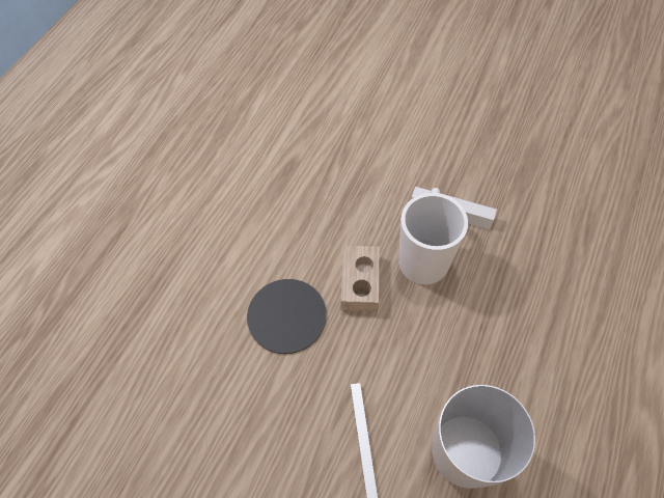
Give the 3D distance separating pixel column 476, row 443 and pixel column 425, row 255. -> ~20.7 centimeters
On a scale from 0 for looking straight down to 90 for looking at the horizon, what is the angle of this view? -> ~29°
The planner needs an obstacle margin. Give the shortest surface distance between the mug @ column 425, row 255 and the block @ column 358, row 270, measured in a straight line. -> ~2.4 centimeters
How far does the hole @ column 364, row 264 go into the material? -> ~1.5 centimeters
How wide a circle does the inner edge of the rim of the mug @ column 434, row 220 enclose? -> ~6.5 centimeters
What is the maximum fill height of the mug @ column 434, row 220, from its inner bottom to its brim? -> ~9.2 centimeters
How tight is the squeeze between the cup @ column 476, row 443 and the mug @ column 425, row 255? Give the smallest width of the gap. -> ~15.0 centimeters
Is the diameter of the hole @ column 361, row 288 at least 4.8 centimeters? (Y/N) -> N
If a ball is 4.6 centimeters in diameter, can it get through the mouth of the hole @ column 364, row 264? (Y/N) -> N
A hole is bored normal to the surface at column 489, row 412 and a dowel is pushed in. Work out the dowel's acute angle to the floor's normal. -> ~85°
